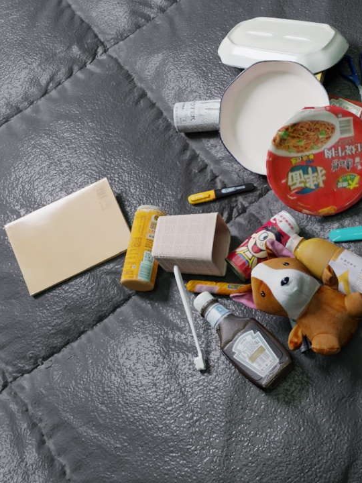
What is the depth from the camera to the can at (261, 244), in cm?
105.4
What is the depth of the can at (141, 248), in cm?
108.5
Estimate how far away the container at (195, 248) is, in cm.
105.9
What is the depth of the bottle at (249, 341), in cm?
100.0
